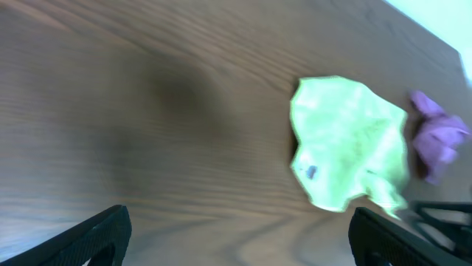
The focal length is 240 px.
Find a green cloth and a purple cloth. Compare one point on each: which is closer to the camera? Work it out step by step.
Green cloth: pixel (349, 163), depth ≈ 38.7 cm
Purple cloth: pixel (443, 133), depth ≈ 53.0 cm
Comparison: 38.7 < 53.0
Closer to the camera: green cloth
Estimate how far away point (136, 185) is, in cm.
23.7
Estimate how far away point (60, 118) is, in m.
0.215
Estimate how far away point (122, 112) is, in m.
0.243
